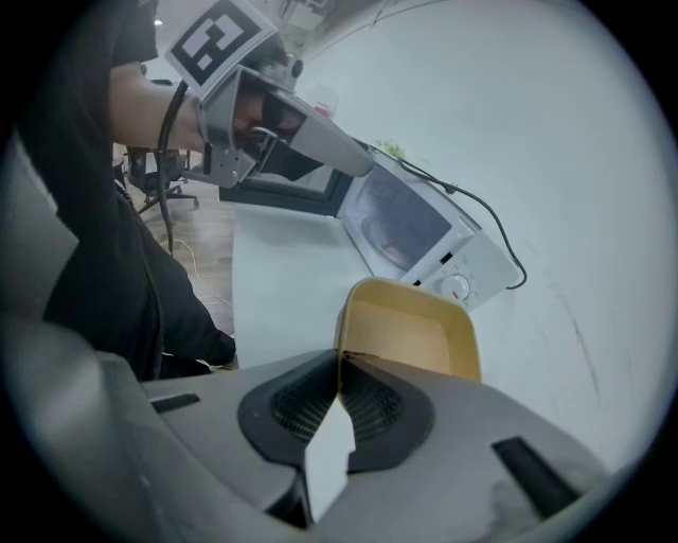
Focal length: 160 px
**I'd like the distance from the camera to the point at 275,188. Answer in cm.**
Around 38.7 cm.

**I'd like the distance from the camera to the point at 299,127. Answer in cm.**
Around 8.7 cm.

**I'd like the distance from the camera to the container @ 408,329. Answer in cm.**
Around 16.7 cm.

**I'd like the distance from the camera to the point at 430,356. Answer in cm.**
Around 15.7 cm.

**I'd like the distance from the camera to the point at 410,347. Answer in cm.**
Around 15.8 cm.

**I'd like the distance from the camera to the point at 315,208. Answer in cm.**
Around 45.7 cm.

